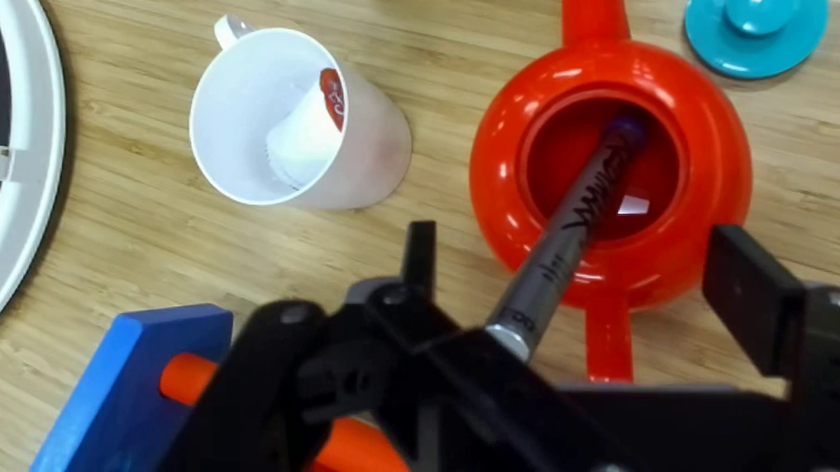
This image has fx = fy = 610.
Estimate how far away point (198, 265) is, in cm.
34.1
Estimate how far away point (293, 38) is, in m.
0.247
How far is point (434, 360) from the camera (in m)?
0.092
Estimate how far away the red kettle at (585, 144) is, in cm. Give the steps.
Actual span ≈ 9.4 cm
Endpoints: (474, 214), (701, 72)
Apparent span = √((701 - 474)² + (214 - 72)²) = 268 px
Depth = focal length × actual span / apparent span = 610 × 9.4 / 268 = 21.4 cm
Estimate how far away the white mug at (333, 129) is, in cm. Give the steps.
Actual span ≈ 10.2 cm
Endpoints: (192, 101), (412, 146)
Apparent span = √((412 - 192)² + (146 - 101)²) = 225 px
Depth = focal length × actual span / apparent span = 610 × 10.2 / 225 = 27.7 cm
